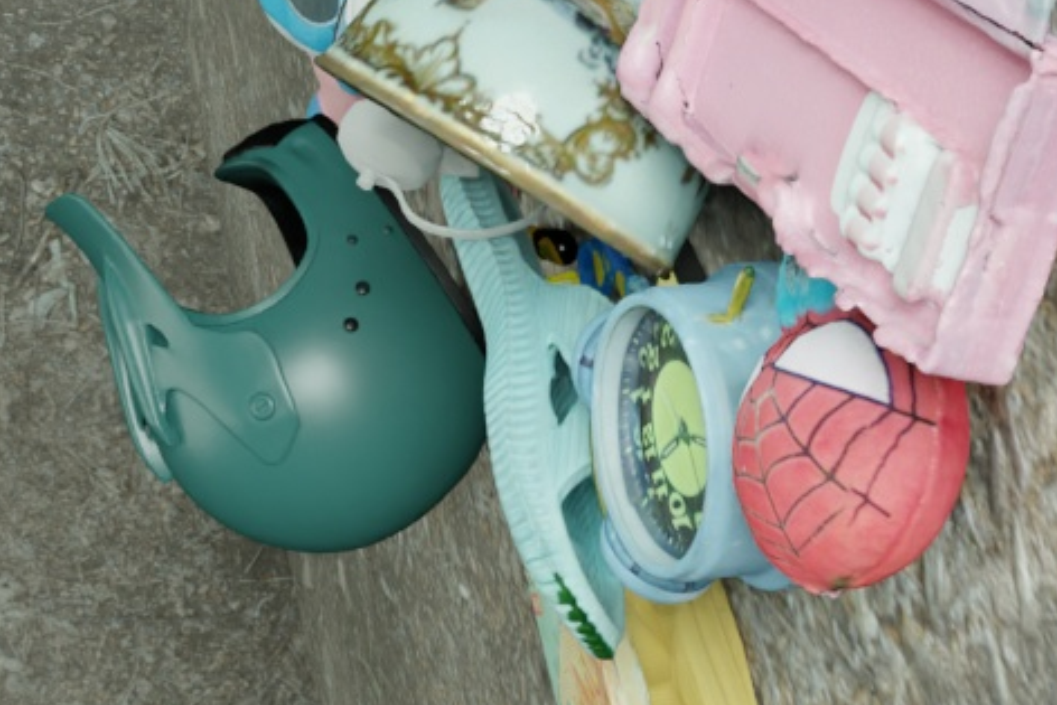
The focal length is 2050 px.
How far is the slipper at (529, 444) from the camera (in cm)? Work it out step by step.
Edges: (501, 183), (588, 653)
Physical span parallel to the image plane ≈ 21.2 cm
Apparent span = √((588 − 501)² + (653 − 183)²) = 478 px
Distance = focal length × physical span ÷ apparent span = 2050 × 21.2 ÷ 478 = 90.9 cm
